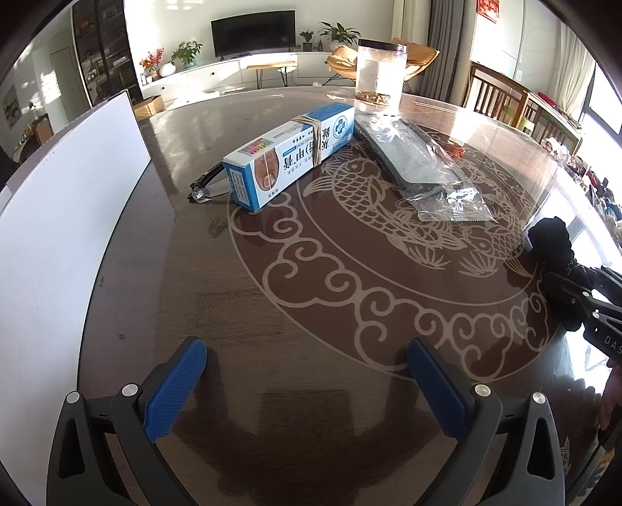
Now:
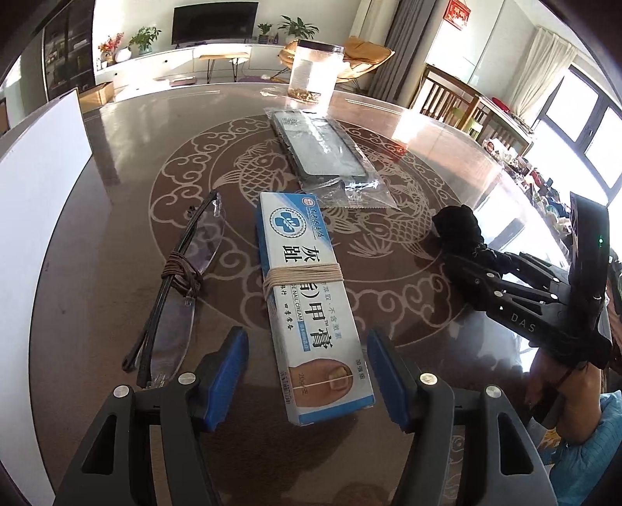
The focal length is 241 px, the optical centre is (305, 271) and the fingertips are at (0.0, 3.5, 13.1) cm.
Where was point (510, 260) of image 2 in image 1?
[596, 275]
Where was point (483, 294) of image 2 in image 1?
[580, 314]
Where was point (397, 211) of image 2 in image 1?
[494, 224]
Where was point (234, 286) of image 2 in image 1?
[345, 314]
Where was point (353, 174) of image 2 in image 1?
[449, 182]
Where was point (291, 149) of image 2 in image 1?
[382, 154]
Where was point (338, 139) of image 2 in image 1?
[423, 143]
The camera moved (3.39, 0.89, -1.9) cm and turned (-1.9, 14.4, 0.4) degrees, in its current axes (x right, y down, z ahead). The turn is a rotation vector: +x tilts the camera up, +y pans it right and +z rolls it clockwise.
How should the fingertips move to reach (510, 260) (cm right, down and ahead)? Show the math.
In image 1: (596, 275)
Lens distortion: too large to triangulate
Estimated depth ≈ 16.2 cm
Right of the camera ≈ 18.9 cm
Down from the camera ≈ -1.0 cm
Offset = (right, down, depth) - fingertips = (18.9, -1.0, 16.2) - (0.0, 3.5, 13.1) = (18.9, -4.5, 3.1) cm
Between the fingers? no
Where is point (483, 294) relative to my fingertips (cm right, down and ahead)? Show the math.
In image 1: (580, 314)
Lens distortion: too large to triangulate
Estimated depth ≈ 14.4 cm
Right of the camera ≈ 13.4 cm
Down from the camera ≈ 1.7 cm
Offset = (right, down, depth) - fingertips = (13.4, 1.7, 14.4) - (0.0, 3.5, 13.1) = (13.4, -1.8, 1.3) cm
Between the fingers? no
